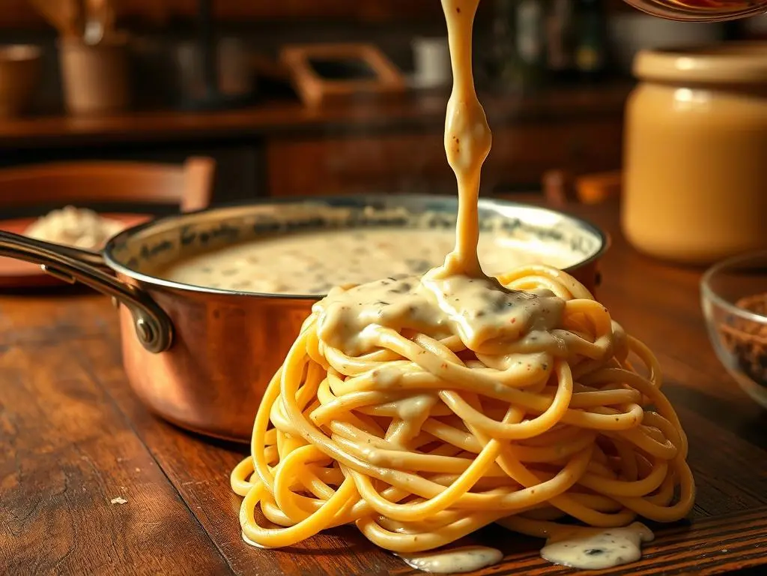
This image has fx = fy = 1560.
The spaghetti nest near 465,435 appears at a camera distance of 22 in.
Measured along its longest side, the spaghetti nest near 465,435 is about 6 in.
